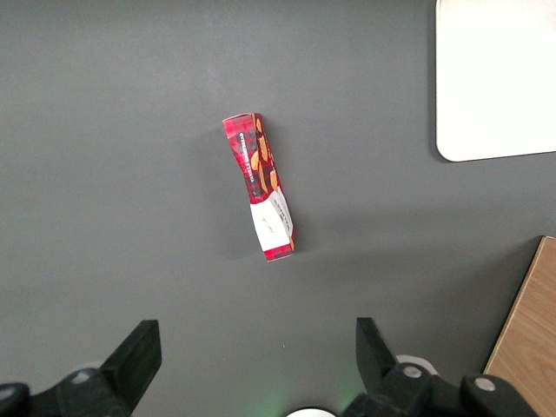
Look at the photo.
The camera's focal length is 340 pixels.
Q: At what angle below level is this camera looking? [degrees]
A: 77
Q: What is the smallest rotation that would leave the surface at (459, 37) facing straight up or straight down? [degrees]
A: 0
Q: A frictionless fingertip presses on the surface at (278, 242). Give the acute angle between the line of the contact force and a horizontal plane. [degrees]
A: 81
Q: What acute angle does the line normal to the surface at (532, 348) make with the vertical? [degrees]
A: 82
